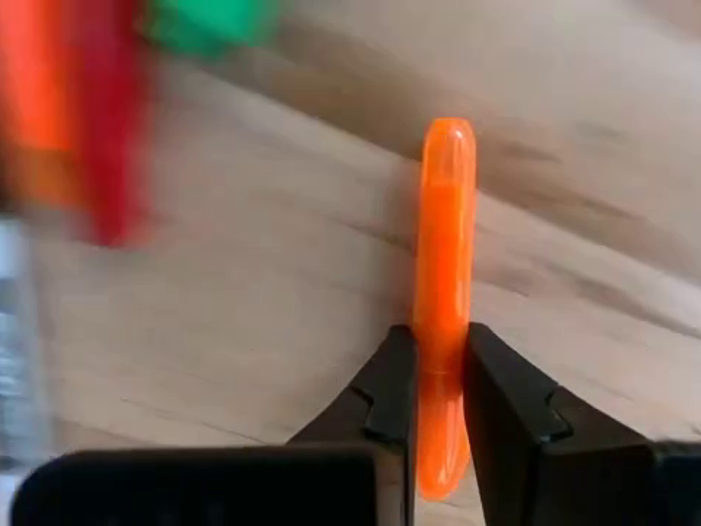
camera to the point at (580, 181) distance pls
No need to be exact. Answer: 0.10 m
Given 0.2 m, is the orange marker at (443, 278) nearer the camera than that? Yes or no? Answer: yes
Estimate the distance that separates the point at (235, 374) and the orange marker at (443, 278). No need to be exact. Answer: 0.06 m
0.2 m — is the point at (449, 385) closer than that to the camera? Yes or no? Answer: yes
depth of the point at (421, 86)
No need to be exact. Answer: 0.10 m
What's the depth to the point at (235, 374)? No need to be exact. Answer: 0.12 m
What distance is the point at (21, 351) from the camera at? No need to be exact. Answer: 0.11 m
